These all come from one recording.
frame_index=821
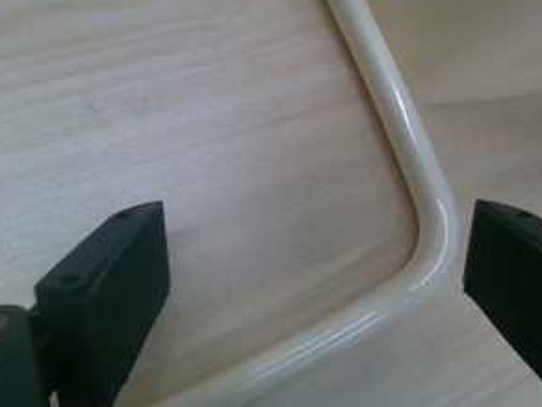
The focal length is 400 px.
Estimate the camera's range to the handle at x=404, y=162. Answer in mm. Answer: 135
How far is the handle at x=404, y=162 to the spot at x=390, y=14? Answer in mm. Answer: 54
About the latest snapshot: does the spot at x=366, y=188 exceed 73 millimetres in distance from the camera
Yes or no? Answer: Yes
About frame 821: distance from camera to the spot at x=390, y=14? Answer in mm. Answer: 141
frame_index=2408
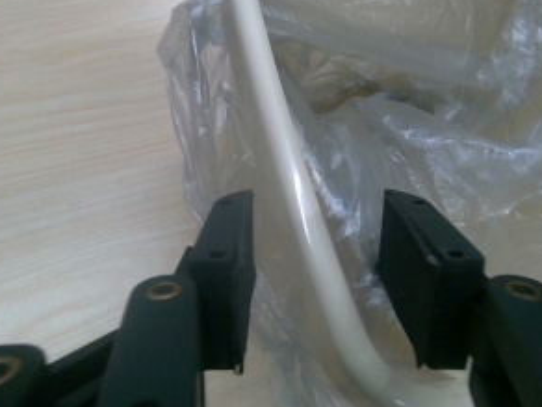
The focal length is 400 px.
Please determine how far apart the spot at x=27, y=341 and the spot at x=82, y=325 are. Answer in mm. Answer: 27
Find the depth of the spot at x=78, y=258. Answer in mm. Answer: 232
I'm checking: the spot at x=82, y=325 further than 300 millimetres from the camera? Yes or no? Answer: No
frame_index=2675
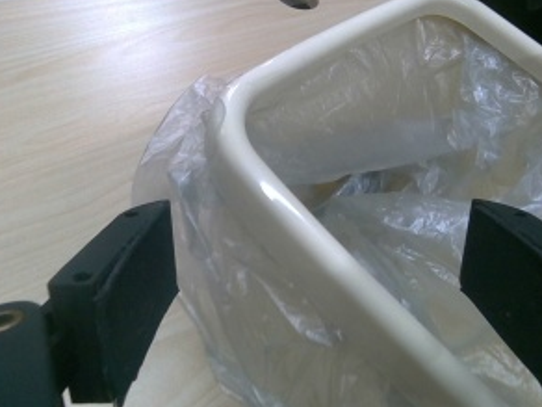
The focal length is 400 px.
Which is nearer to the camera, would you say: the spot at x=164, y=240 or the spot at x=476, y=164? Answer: spot at x=164, y=240
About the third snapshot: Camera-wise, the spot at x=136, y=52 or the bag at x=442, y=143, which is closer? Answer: bag at x=442, y=143
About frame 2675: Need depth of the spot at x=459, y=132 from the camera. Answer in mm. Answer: 192
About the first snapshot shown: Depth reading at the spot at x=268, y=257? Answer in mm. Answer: 121
